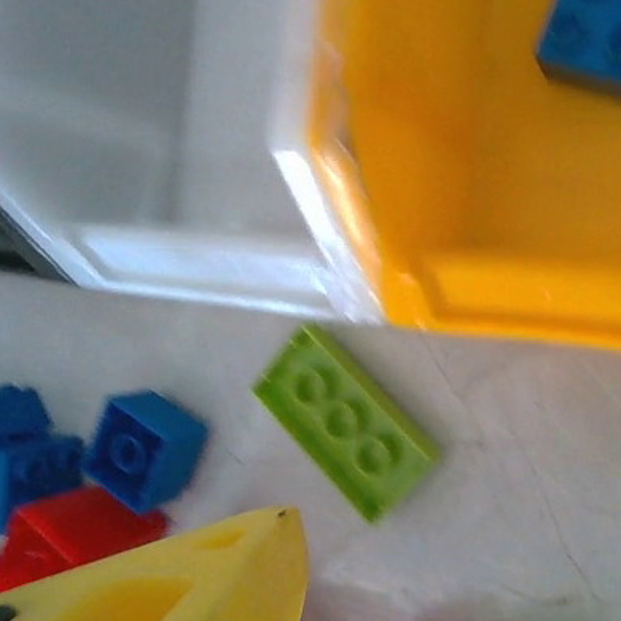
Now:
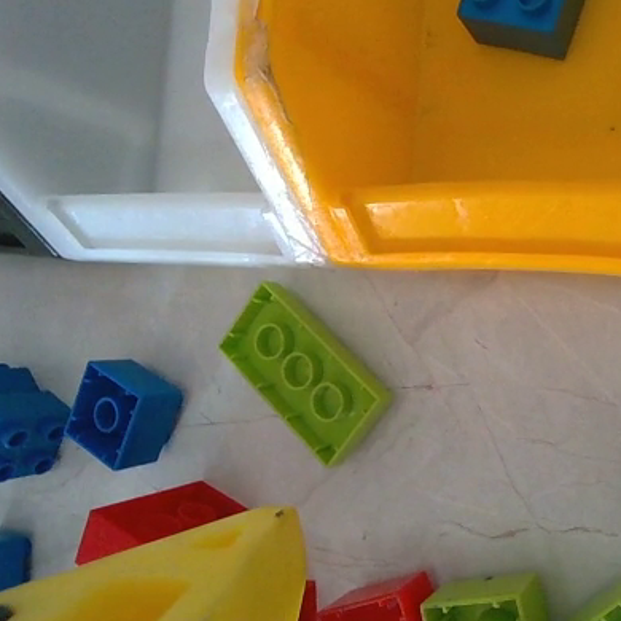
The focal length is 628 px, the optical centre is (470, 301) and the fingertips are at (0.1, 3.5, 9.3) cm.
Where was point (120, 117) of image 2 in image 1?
[138, 132]
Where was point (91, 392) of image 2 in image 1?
[111, 429]
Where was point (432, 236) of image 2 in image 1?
[506, 308]
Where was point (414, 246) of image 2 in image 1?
[485, 315]
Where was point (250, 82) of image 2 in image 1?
[327, 151]
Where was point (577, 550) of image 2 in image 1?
out of view
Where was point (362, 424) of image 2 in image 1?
[408, 481]
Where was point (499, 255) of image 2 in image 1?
[578, 333]
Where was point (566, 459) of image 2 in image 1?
out of view
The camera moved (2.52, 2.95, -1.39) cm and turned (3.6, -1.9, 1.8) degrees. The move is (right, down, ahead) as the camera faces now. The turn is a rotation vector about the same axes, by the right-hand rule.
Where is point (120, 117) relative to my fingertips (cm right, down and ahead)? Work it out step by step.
Same point in image 1: (138, 132)
Lens distortion: small
Corrected for the turn = (138, 132) rotated by (-3.6, 1.9, -1.8) degrees = (164, 186)
Shift in y = 186 - 117 = 69 px
Pixels from centre = 186 - 301 = -115 px
Depth = (focal length · move down - pixels from centre · move ahead) / shift = (628 · 2.95 - (-115) · (-1.39)) / 69 = (1852.6 - 159.85) / 69 = 1692.75 / 69 = 24.5 cm
Right of the camera ≈ -13.8 cm
Down from the camera ≈ -7.3 cm
Offset = (right, down, depth) - fingertips = (-13.8, -7.3, 24.5) - (0.1, 3.5, 9.3) = (-13.9, -10.8, 15.2) cm
Between the fingers? no
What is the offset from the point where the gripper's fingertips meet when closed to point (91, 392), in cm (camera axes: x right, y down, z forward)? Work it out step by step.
Same point in image 1: (111, 429)
Lens distortion: small
Corrected for the turn = (111, 429) rotated by (-3.6, 1.9, -1.8) degrees = (138, 479)
Shift in y = 479 - 392 = 87 px
Pixels from centre = 479 - 301 = 178 px
Depth = (focal length · move down - pixels from centre · move ahead) / shift = (628 · 2.95 - 178 · (-1.39)) / 87 = (1852.6 - (-247.42)) / 87 = 2100.02 / 87 = 24.1 cm
Right of the camera ≈ -14.7 cm
Down from the camera ≈ 3.5 cm
Offset = (right, down, depth) - fingertips = (-14.7, 3.5, 24.1) - (0.1, 3.5, 9.3) = (-14.8, 0.0, 14.8) cm
Between the fingers? no
